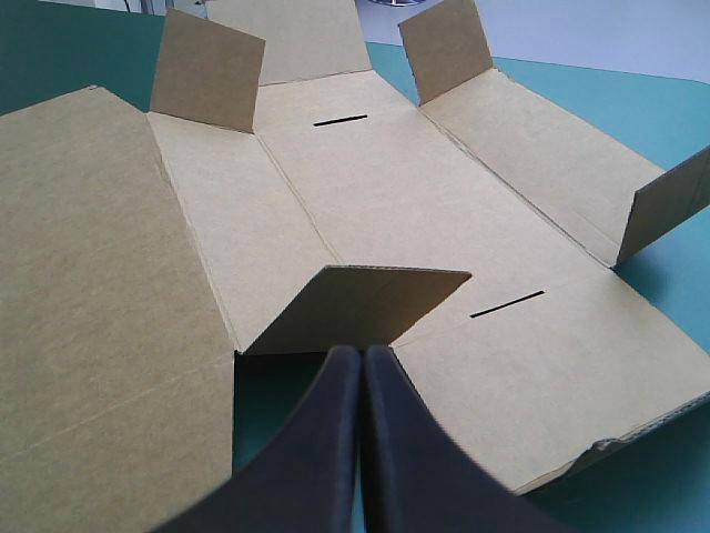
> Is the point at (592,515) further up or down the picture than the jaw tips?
down
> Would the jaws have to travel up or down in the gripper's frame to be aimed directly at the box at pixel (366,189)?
down
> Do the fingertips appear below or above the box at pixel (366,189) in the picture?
below
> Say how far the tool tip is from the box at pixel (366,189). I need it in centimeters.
34.7
